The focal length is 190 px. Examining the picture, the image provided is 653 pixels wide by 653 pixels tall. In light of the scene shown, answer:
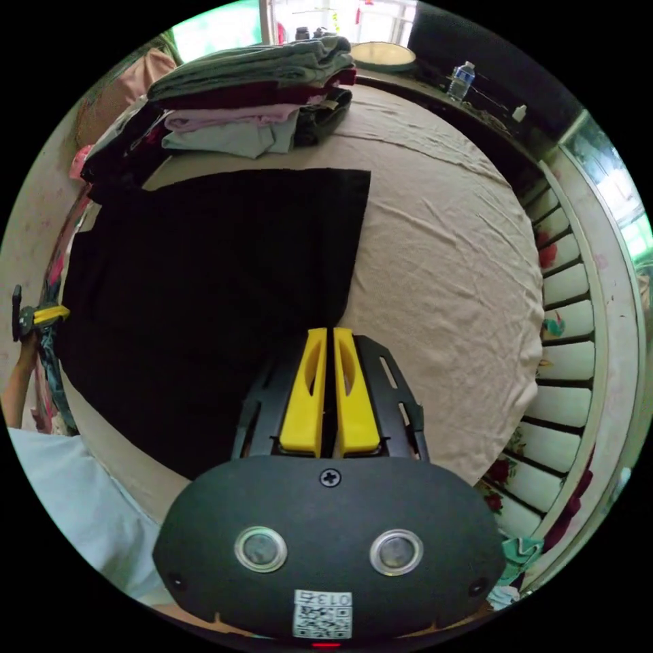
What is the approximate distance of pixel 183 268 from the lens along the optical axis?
0.207 m

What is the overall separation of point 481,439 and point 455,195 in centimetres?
40.4

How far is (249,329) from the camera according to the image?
0.669ft

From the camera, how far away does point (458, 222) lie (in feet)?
0.784

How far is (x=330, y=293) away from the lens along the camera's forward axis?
210 mm

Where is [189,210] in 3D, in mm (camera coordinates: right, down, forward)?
(-215, -185, 215)

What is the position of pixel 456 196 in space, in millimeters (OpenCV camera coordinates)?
(233, -242, 248)

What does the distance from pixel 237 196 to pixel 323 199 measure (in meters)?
0.128

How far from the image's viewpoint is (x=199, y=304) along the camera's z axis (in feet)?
0.668

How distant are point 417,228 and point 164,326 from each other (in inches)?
14.65

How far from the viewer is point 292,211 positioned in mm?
218

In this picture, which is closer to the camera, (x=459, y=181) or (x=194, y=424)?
(x=194, y=424)

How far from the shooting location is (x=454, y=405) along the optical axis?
203mm

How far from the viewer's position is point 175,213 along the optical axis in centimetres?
21.4

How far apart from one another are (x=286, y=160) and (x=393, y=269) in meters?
0.263

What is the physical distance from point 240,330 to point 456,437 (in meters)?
0.304

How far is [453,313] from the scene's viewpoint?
21.8 cm

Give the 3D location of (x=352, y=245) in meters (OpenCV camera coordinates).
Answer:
(0.029, -0.102, 0.216)

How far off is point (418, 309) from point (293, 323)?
149mm
